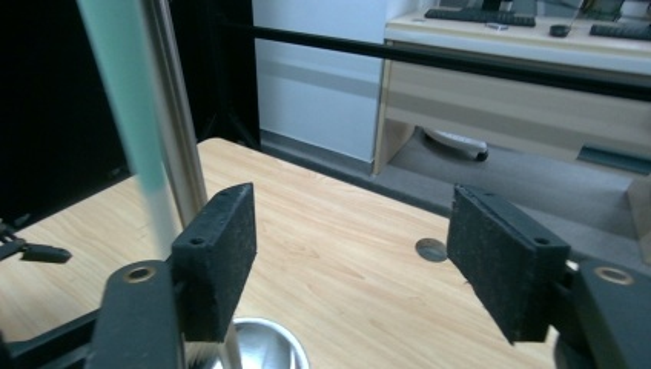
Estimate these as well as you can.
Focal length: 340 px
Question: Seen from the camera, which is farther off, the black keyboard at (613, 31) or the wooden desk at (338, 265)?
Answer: the black keyboard

